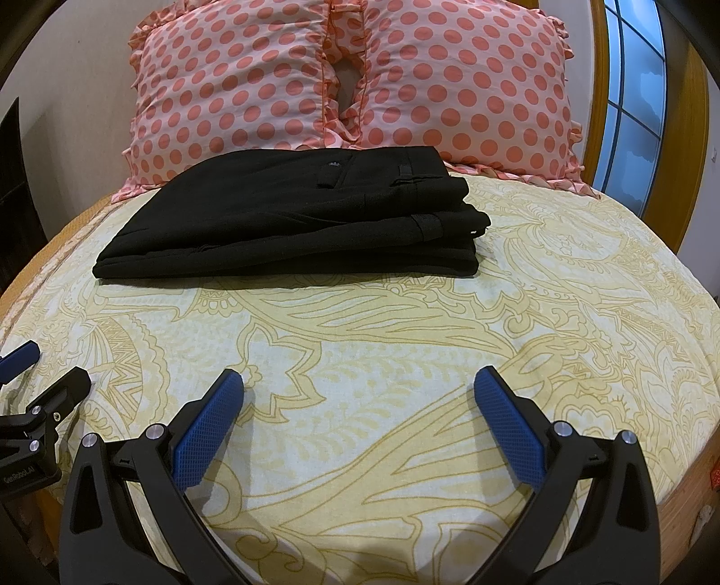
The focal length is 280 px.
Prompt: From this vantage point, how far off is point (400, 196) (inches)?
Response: 6.2 inches

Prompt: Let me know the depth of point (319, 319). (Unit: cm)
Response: 14.2 centimetres

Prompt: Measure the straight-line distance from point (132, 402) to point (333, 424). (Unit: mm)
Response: 104 millimetres

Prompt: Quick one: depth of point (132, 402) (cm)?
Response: 9.6 centimetres

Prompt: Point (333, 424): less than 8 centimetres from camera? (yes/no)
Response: no

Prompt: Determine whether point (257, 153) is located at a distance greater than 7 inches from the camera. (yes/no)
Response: yes

